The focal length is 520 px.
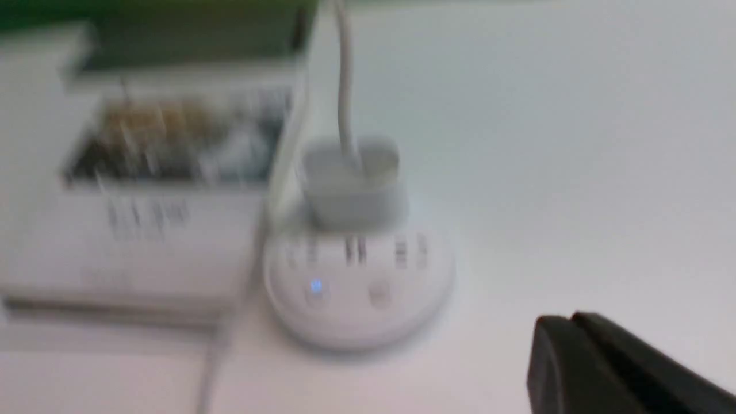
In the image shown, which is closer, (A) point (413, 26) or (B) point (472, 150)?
(B) point (472, 150)

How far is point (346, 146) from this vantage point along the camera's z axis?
335mm

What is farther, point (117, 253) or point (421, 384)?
point (117, 253)

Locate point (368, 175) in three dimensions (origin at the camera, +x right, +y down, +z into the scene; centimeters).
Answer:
(-0.7, -2.6, 32.3)

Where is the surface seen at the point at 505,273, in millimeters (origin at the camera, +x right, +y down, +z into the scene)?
(87, 39, 357)

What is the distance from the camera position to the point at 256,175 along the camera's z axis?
1.297 feet

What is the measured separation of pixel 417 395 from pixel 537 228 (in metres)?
0.145

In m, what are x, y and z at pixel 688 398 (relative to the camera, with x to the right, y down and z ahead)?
(0.046, 0.027, 0.078)

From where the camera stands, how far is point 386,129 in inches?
17.77

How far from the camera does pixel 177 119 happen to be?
447 mm

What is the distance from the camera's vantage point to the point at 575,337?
9.7cm

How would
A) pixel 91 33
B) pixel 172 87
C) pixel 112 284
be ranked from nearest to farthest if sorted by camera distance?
pixel 112 284 → pixel 172 87 → pixel 91 33

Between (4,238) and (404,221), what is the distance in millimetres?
344

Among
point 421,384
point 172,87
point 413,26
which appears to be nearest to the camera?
point 421,384

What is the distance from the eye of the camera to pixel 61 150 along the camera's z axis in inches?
19.51

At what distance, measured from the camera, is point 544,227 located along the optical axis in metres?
0.373

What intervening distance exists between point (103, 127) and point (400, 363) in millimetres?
327

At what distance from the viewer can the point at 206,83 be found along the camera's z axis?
0.469 m

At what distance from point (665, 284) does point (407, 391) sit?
7.04 inches

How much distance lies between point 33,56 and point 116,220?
1.139 ft

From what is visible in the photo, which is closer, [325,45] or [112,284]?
[112,284]

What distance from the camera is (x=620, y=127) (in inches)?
16.23

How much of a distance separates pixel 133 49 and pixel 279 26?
0.164 meters
